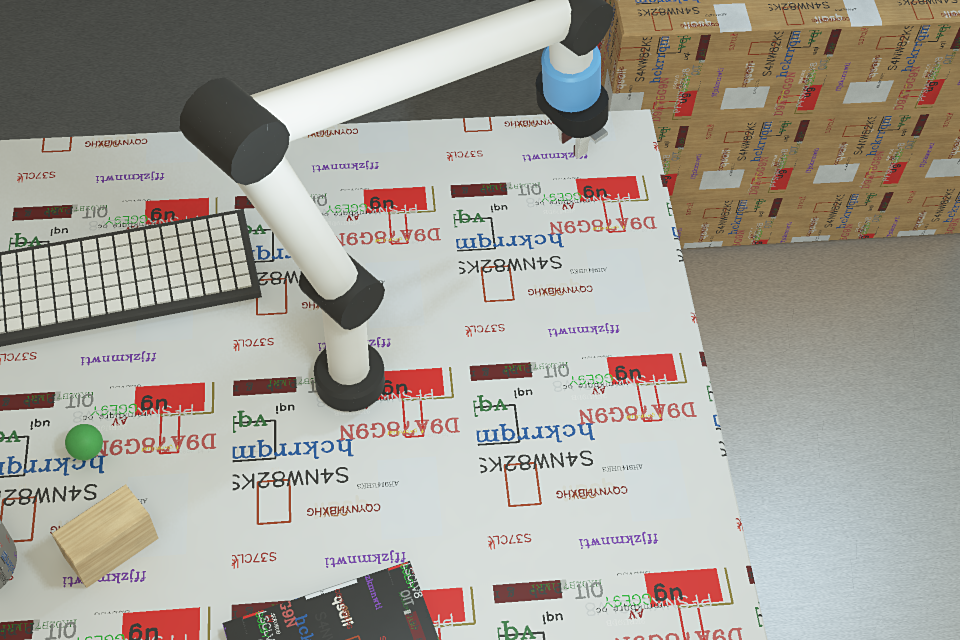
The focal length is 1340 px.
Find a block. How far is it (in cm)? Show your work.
Position in the image: (105, 535)
Endpoints: (67, 561), (145, 509)
Apparent span = √((145 − 67)² + (561 − 509)²) = 94 px
True span ≈ 9.1 cm
Depth = focal length × true span ÷ apparent span = 1340 × 9.1 ÷ 94 = 129.7 cm
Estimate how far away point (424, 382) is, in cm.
154.6
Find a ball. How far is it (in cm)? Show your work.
Position in the image: (83, 442)
Endpoints: (65, 442), (102, 442)
Apparent span = 102 − 65 = 37 px
True span ≈ 3.9 cm
Depth = focal length × true span ÷ apparent span = 1340 × 3.9 ÷ 37 = 141.2 cm
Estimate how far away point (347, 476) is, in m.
1.475
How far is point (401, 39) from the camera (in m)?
3.175
